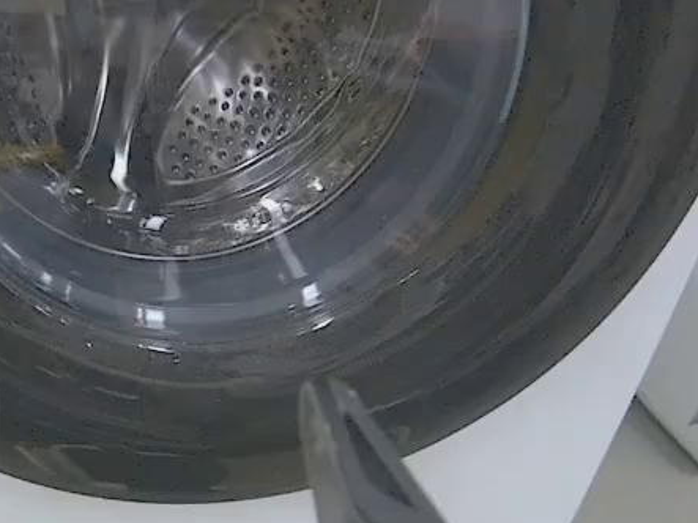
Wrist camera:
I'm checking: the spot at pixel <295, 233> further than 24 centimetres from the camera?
Yes.
